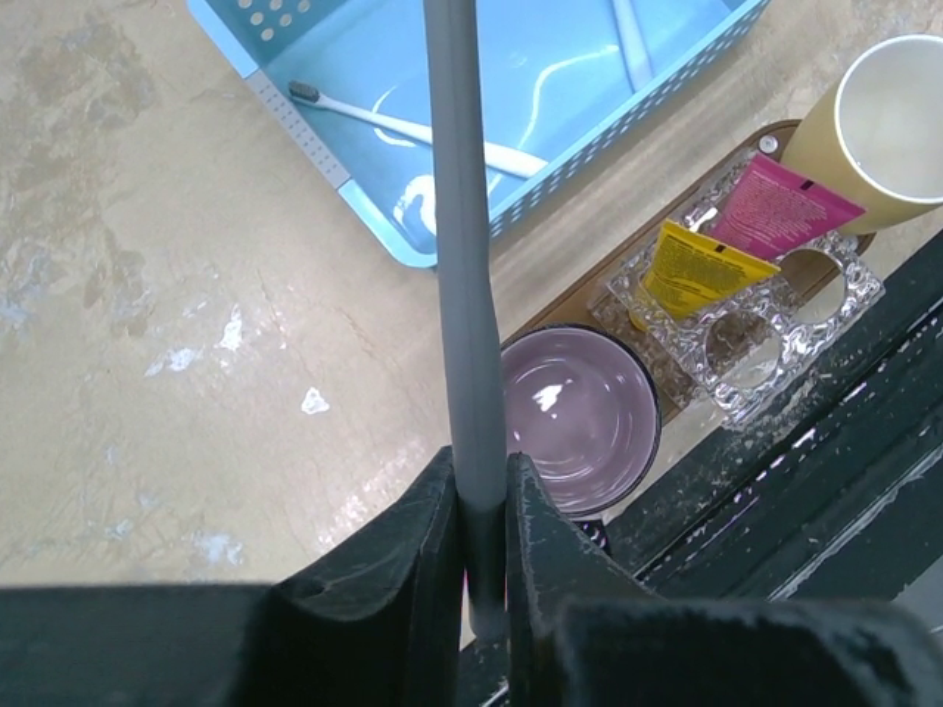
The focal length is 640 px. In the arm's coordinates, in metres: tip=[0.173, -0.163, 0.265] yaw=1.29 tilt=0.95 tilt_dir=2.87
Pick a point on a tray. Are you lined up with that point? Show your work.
Tray: at (562, 103)
Going straight down, the gripper lands at: (513, 440)
Offset right in the picture ≈ 0.032 m
Offset up in the picture ≈ 0.222 m
Picture right, in the arm's axes = (cos(yaw), sin(yaw)) = (cos(1.29), sin(1.29)) = (0.277, 0.961)
Picture up, in the arm's axes = (-sin(yaw), cos(yaw)) = (-0.961, 0.277)
Move = offset right × picture right + offset up × picture up = 0.032 × (0.277, 0.961) + 0.222 × (-0.961, 0.277) = (-0.204, 0.092) m
Target = tip + move = (0.173, -0.163) + (-0.204, 0.092) = (-0.031, -0.071) m
Length of the move = √((-0.204)² + 0.092²) = 0.224 m
Lined up (within 0.02 m)? 0.224 ≥ 0.02, so no
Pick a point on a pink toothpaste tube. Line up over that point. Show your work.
Pink toothpaste tube: at (784, 209)
Going straight down, the gripper lands at: (513, 440)
Offset right in the picture ≈ 0.114 m
Offset up in the picture ≈ 0.096 m
Picture right, in the arm's axes = (cos(yaw), sin(yaw)) = (cos(1.29), sin(1.29)) = (0.277, 0.961)
Picture up, in the arm's axes = (-sin(yaw), cos(yaw)) = (-0.961, 0.277)
Move = offset right × picture right + offset up × picture up = 0.114 × (0.277, 0.961) + 0.096 × (-0.961, 0.277) = (-0.061, 0.136) m
Target = tip + move = (0.173, -0.163) + (-0.061, 0.136) = (0.112, -0.027) m
Length of the move = √((-0.061)² + 0.136²) = 0.149 m
Already lined up (within 0.02 m)? 0.149 ≥ 0.02, so no
